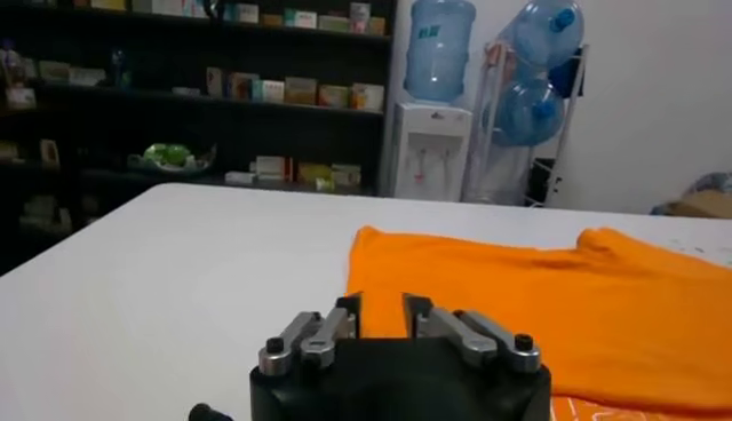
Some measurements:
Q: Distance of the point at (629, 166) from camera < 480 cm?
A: Yes
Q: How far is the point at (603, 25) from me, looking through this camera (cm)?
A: About 180.4 cm
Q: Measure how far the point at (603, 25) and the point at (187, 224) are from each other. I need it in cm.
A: About 211.4 cm
